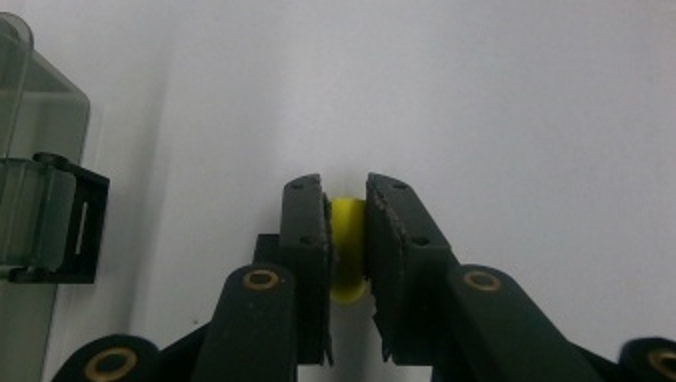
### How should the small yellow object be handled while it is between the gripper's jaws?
Maintain gentle, even pressure from both jaws so that it is neither crushed nor dropped.

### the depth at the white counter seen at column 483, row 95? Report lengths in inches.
4.9 inches

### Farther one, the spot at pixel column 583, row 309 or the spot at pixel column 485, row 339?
the spot at pixel column 583, row 309

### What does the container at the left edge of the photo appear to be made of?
Translucent plastic

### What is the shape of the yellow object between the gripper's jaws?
Roughly cylindrical, with a rounded end

